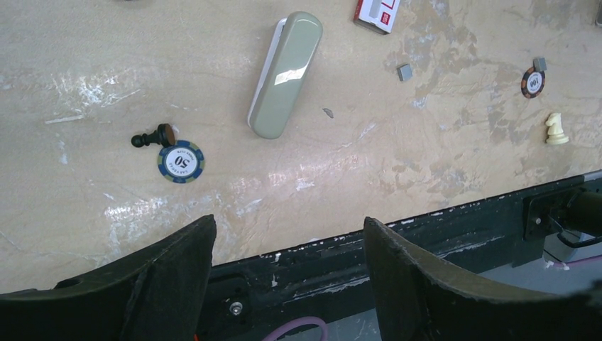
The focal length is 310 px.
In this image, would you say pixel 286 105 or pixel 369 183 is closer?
pixel 286 105

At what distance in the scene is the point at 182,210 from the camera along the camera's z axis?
0.289 meters

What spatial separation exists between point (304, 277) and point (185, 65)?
0.823 feet

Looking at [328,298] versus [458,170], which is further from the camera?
[458,170]

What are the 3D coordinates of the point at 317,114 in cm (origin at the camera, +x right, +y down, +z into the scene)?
(1.2, -6.0, 30.9)

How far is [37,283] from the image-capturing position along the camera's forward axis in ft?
0.861

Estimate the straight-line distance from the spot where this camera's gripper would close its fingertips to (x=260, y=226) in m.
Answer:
0.178

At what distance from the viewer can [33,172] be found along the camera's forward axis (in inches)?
9.54

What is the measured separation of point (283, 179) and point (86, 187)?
0.173 meters

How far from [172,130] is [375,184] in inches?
8.77

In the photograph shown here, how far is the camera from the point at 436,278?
0.076 meters

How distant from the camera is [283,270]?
1.108 ft

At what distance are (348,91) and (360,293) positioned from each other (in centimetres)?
24.0

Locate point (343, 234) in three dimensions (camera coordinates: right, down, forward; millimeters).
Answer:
(45, 72, 357)

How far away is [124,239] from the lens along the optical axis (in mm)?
278

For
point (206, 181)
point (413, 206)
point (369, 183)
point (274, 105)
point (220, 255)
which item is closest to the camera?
point (274, 105)

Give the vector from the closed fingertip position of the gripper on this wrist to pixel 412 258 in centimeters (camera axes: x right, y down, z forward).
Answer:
(4.0, 0.2, -5.6)

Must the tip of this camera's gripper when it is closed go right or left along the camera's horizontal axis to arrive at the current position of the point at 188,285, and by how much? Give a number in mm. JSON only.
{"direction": "left", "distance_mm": 35}

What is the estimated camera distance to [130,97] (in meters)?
0.252

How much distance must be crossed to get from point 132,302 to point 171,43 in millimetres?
236

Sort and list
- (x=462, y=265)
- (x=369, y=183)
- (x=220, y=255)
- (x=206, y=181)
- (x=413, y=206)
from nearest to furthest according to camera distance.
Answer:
(x=206, y=181), (x=220, y=255), (x=369, y=183), (x=413, y=206), (x=462, y=265)

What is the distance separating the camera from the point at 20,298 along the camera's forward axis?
48mm

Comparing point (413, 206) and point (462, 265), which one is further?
point (462, 265)

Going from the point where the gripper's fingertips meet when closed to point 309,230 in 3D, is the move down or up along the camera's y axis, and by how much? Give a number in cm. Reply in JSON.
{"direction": "down", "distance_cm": 3.9}

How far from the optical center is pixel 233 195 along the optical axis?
0.302 meters

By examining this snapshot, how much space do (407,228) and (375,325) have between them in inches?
5.36

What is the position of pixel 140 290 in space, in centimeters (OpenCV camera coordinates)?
(-4.3, 3.1, 7.8)
